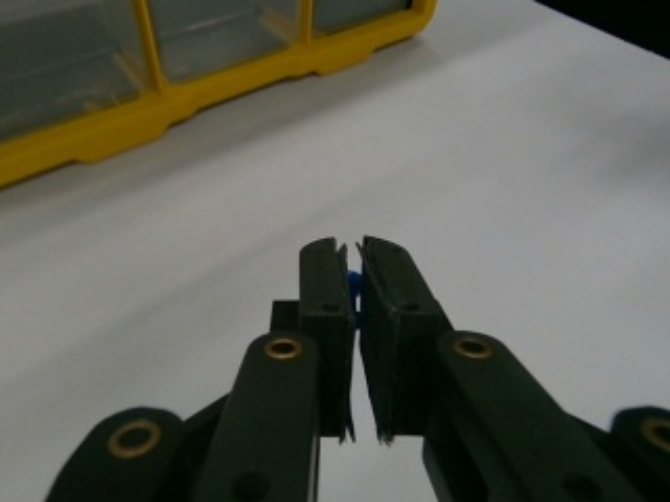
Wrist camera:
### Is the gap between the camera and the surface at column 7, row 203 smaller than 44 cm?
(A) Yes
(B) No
(A)

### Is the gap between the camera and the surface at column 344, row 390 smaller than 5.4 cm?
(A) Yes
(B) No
(B)

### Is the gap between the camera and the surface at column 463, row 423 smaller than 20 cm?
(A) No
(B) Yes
(B)

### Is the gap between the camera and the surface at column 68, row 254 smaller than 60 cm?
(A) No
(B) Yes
(B)

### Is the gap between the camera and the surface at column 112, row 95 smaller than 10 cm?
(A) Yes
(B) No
(B)

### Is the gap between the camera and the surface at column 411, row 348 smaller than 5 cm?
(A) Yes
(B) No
(B)

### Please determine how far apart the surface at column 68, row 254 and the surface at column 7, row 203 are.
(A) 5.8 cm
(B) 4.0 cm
(A)

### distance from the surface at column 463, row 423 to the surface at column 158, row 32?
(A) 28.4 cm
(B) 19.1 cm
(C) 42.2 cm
(A)

